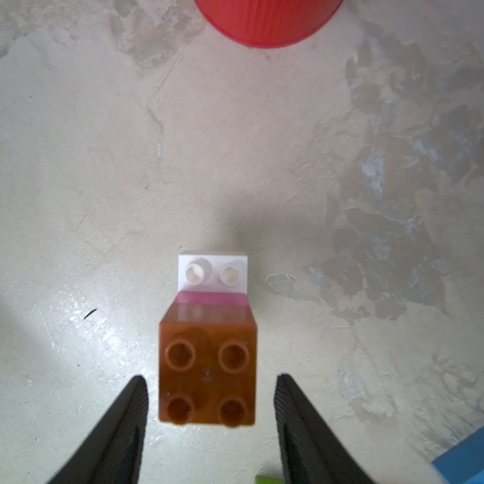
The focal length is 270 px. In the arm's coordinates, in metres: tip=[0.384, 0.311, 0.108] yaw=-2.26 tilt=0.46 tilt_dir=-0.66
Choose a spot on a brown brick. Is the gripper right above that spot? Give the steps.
Brown brick: at (208, 368)
Going straight down, the gripper lands at: (212, 395)
Error right in the picture ~ -0.001 m
Error up in the picture ~ 0.012 m
Picture right, in the arm's axes = (cos(yaw), sin(yaw)) = (cos(-2.26), sin(-2.26)) = (-0.636, -0.772)
Picture up, in the arm's axes = (-sin(yaw), cos(yaw)) = (0.772, -0.636)
Move = error right * picture right + error up * picture up = -0.001 * (-0.636, -0.772) + 0.012 * (0.772, -0.636) = (0.010, -0.007) m
Goal = tip + move = (0.384, 0.311) + (0.010, -0.007) = (0.394, 0.304) m
Distance to move = sqrt(0.010**2 + (-0.007)**2) = 0.012 m
Lined up (within 0.02 m)? 0.012 < 0.02, so yes
